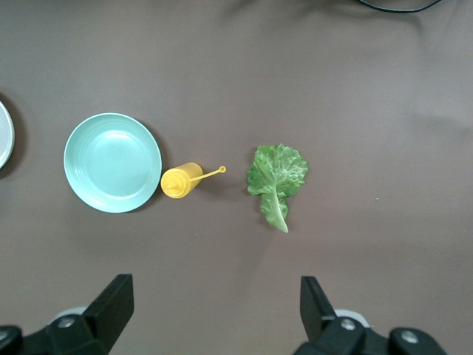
Could you check if the lettuce at (278, 170) is to the left or right of the yellow squeeze bottle at (181, 179) in this image?
(A) left
(B) right
-> (B) right
If the gripper has to get closer to the yellow squeeze bottle at (181, 179), which way should it move vertically in the image, down or up?
(A) up
(B) down
-> (A) up
